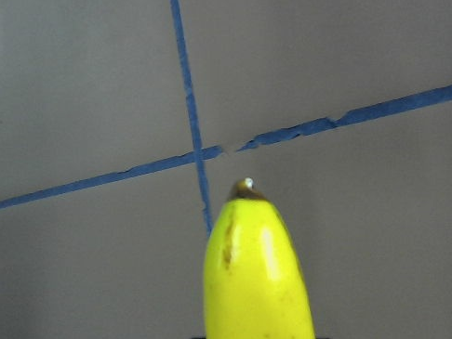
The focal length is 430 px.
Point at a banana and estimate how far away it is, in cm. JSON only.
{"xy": [257, 308], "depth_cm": 12.3}
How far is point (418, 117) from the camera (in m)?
0.288
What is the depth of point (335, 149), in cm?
31.8
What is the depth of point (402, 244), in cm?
28.8
